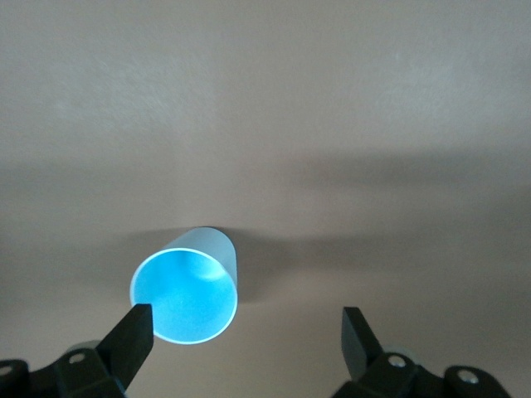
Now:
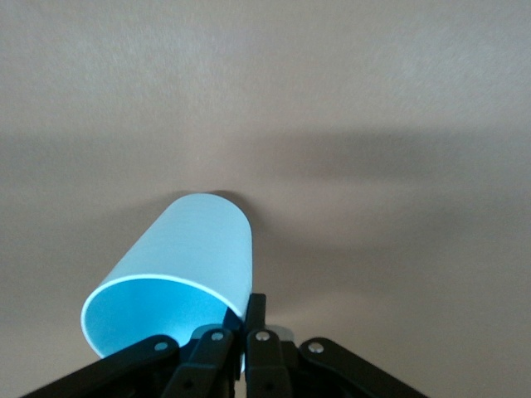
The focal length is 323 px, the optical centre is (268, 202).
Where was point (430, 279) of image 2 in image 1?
[356, 284]
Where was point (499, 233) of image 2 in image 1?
[402, 249]
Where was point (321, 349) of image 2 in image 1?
on the gripper
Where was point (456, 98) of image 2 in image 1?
[360, 158]
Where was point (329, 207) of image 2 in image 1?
[279, 234]
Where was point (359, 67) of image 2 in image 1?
[293, 140]
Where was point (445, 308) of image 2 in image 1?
[369, 305]
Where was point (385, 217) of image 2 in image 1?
[319, 240]
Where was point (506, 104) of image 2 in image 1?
[394, 161]
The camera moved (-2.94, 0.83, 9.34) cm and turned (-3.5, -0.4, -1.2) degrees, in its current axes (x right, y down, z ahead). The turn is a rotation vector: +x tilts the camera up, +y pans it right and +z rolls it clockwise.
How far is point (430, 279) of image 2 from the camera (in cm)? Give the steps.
Same point in image 1: (356, 284)
Lens distortion: small
With the camera's turn undone = (356, 284) rotated by (3.5, 0.4, 1.2) degrees = (356, 265)
Parallax in x = 356 - 430 = -74 px
Pixels from centre = 356 - 268 = 88 px
Depth = (focal length * move right - pixels from centre * move ahead) / parallax = (323 * (-2.94) - 88 * 9.34) / (-74) = (-949.62 - 821.92) / (-74) = -1771.54 / (-74) = 23.9 cm
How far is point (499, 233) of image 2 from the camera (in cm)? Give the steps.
Same point in image 1: (402, 249)
Lens distortion: small
With the camera's turn undone = (402, 249) rotated by (3.5, 0.4, 1.2) degrees = (403, 232)
Parallax in x = 403 - 499 = -96 px
Pixels from centre = 403 - 268 = 135 px
Depth = (focal length * move right - pixels from centre * move ahead) / parallax = (323 * (-2.94) - 135 * 9.34) / (-96) = (-949.62 - 1260.9) / (-96) = -2210.52 / (-96) = 23.0 cm
